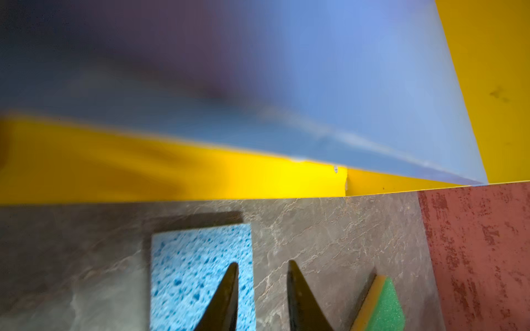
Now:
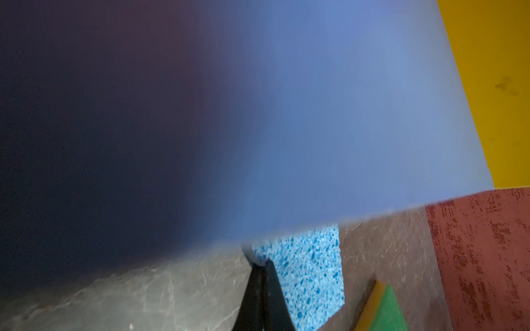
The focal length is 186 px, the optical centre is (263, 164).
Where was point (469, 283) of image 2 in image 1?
[461, 283]
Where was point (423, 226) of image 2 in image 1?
[419, 227]
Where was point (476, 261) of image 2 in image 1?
[468, 262]
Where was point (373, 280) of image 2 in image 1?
[374, 274]
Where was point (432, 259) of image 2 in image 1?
[426, 258]
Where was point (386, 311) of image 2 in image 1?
[386, 301]
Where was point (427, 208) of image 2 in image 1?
[422, 211]
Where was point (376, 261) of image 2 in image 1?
[376, 256]
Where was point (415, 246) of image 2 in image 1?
[411, 245]
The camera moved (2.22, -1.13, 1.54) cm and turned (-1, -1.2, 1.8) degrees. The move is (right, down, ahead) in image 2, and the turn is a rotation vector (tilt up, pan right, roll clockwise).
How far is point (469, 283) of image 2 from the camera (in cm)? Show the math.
In image 1: (461, 283)
Lens distortion: small, but non-square pixels can throw off triangulation
Depth ≈ 44.6 cm
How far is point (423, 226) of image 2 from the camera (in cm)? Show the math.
In image 1: (419, 227)
Lens distortion: small
Without the rotation = (419, 227) rotated by (1, 1.2, -1.8) degrees = (427, 219)
Parallax in y = 219 − 226 = -7 px, too small to triangulate
Depth ≈ 43.9 cm
